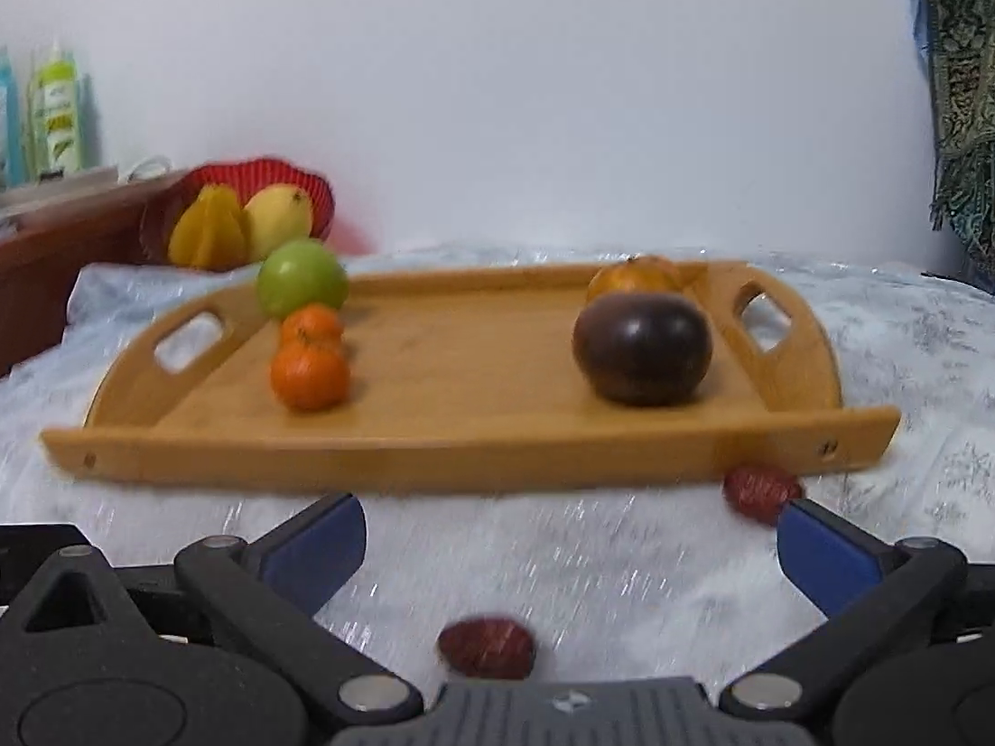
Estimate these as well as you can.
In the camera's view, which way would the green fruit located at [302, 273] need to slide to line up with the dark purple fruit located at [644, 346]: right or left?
right
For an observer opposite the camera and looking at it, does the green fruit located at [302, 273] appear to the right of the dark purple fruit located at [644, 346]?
yes
